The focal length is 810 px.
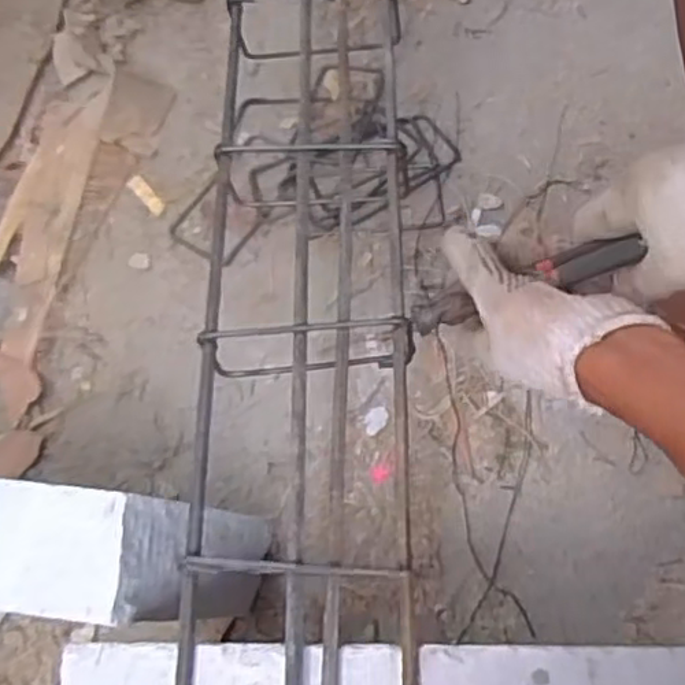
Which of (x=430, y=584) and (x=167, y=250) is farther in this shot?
(x=167, y=250)

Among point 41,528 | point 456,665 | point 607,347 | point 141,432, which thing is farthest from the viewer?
point 141,432

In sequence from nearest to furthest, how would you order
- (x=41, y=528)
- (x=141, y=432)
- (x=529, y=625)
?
1. (x=41, y=528)
2. (x=529, y=625)
3. (x=141, y=432)

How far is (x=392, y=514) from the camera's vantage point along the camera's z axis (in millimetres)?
692

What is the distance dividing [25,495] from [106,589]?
3.05 inches

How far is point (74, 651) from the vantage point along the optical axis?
506 millimetres

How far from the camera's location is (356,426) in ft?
2.373

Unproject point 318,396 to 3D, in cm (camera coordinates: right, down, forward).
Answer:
(-1.8, 4.6, 75.0)

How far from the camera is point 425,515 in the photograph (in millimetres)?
688

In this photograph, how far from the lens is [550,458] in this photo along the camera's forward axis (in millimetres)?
689

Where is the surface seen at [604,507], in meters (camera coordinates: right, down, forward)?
(0.217, 0.134, 0.668)

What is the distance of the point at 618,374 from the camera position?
1.342ft

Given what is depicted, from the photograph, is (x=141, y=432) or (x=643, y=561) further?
(x=141, y=432)

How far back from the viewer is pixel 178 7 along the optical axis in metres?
0.893

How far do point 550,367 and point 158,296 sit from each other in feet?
1.516

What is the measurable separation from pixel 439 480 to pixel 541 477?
86 mm

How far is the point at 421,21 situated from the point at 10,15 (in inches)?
17.30

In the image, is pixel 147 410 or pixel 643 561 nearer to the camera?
pixel 643 561

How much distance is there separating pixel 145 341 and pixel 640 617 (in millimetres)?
485

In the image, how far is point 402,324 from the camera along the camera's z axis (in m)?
0.539

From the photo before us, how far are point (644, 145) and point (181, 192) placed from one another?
467 millimetres

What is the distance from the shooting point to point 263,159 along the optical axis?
816 millimetres

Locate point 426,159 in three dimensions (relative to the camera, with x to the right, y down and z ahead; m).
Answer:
(0.085, -0.184, 0.796)
